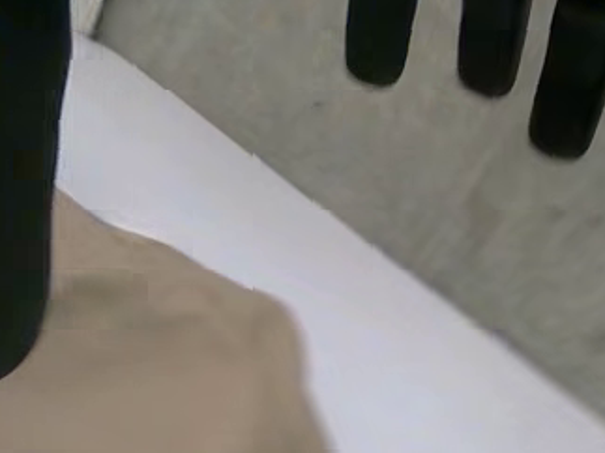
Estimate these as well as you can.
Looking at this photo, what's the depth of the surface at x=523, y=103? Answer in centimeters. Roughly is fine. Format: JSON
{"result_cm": 76}

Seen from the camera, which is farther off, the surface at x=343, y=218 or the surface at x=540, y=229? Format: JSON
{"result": "surface at x=343, y=218"}

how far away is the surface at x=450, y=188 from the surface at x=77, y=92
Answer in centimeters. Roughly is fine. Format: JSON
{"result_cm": 44}

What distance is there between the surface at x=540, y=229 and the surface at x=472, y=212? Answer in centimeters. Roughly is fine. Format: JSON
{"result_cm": 8}

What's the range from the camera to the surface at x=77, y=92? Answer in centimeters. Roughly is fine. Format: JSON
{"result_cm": 88}

